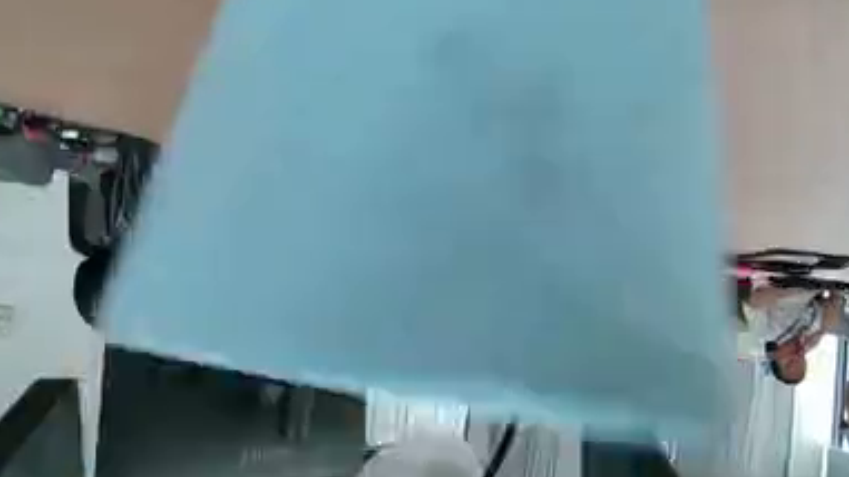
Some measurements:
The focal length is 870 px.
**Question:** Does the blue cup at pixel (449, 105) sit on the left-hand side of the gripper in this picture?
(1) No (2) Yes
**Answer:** (1) No

